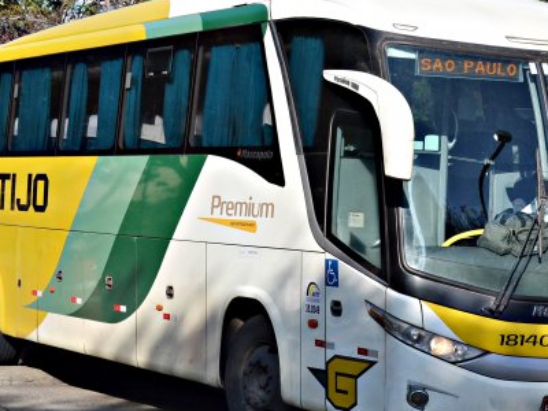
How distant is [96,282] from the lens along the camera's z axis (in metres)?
14.2

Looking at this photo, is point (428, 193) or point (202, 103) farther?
point (202, 103)

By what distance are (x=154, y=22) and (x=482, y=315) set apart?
5362 millimetres

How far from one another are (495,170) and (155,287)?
13.9ft

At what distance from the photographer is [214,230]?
12140mm

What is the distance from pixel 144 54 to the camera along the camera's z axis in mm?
13737

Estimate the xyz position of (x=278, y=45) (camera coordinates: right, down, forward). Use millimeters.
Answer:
(39, -1287, 11368)

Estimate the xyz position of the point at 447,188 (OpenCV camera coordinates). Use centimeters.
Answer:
(122, -12, 994)

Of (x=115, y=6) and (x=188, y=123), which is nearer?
(x=188, y=123)

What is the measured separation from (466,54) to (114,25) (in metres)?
5.24

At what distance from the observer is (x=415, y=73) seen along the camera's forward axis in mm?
10228

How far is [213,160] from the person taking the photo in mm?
12170

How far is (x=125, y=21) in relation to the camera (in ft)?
47.1

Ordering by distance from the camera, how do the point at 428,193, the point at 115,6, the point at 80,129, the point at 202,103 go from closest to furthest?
1. the point at 428,193
2. the point at 202,103
3. the point at 80,129
4. the point at 115,6

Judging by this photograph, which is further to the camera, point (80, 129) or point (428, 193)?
point (80, 129)

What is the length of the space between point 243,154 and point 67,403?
369cm

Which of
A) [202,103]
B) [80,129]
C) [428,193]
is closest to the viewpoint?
[428,193]

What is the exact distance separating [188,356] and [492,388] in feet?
12.0

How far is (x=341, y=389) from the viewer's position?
34.0 feet

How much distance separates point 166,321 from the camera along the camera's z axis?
1290cm

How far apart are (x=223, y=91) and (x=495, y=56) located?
272cm

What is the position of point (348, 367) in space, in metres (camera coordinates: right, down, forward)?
(0.55, 1.19, 10.29)

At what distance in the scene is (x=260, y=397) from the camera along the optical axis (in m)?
11.5
